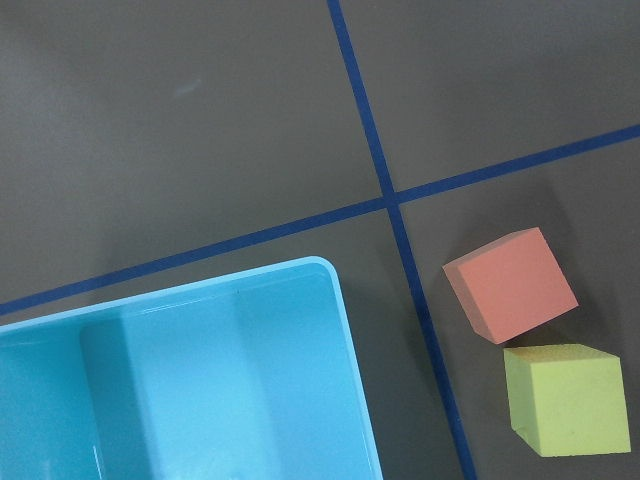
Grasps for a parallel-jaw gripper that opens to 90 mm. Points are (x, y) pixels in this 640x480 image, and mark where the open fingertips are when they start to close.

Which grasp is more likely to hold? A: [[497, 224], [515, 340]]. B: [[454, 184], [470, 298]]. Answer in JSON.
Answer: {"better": "A", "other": "finger_hits_object"}

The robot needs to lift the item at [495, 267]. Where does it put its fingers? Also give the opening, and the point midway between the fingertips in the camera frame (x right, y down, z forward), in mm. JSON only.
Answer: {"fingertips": [[469, 239], [533, 332]], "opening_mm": 84, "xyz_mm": [138, 33, 353]}

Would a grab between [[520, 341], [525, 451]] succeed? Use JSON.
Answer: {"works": true}

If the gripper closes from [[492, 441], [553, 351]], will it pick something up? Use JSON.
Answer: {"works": false, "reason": "finger_hits_object"}

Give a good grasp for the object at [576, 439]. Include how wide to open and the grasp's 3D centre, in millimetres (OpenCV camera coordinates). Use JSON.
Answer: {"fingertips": [[527, 449], [567, 336]], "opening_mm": 89, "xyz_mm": [169, 112, 345]}

